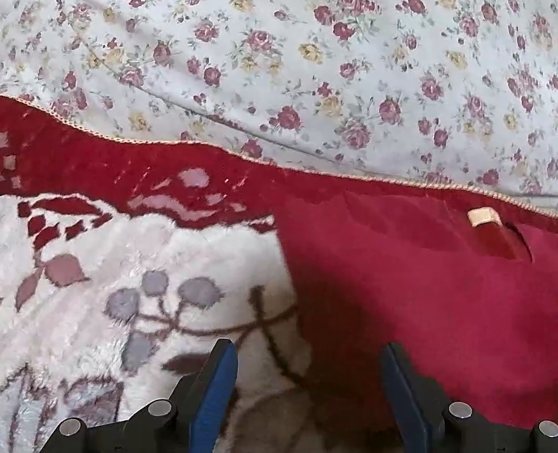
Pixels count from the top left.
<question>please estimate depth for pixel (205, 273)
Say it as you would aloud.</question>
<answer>Twenty centimetres</answer>
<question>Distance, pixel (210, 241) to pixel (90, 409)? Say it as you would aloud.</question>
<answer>Fourteen centimetres</answer>
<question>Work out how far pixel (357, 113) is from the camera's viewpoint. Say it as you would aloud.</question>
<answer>Thirty-two centimetres</answer>
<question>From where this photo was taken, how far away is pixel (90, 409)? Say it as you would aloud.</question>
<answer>Twelve centimetres</answer>
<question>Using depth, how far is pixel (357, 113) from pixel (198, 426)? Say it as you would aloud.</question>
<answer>Thirty-two centimetres</answer>
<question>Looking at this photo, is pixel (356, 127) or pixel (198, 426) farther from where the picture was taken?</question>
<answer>Pixel (356, 127)</answer>
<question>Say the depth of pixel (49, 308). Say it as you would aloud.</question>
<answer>Eighteen centimetres</answer>
